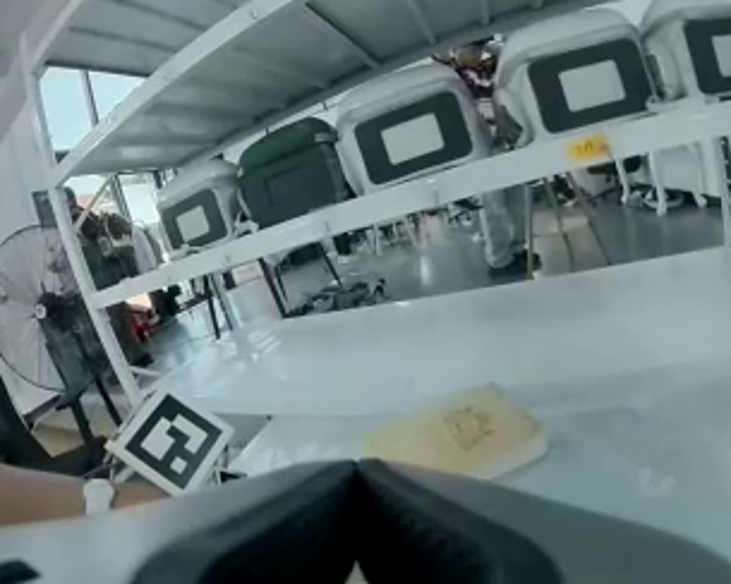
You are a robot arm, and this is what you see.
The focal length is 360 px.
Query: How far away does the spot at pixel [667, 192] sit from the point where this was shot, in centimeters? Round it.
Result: 278cm
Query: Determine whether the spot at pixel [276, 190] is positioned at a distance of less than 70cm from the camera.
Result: no
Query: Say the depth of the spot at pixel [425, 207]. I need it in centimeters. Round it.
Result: 58cm
